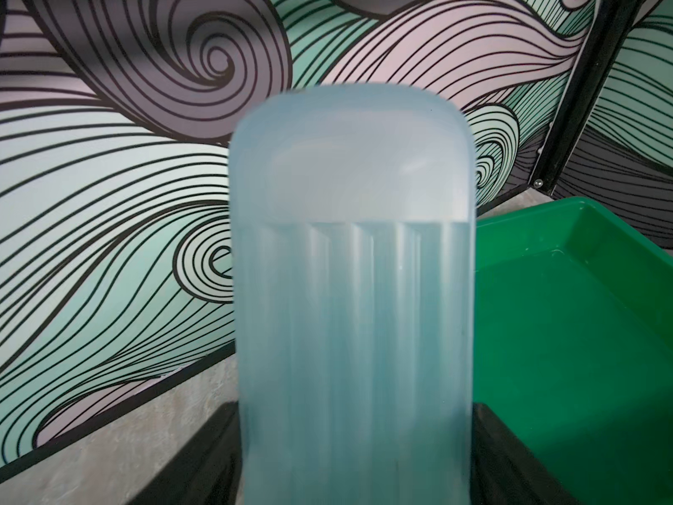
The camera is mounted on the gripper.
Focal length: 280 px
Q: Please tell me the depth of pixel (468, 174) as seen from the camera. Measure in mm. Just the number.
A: 71
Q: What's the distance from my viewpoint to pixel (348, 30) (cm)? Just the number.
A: 21.7
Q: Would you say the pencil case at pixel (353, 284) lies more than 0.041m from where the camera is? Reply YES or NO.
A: YES
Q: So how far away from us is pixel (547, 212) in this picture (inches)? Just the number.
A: 11.5
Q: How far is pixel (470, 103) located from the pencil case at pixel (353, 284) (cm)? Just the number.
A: 32.5
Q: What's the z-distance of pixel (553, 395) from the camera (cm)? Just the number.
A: 22.9
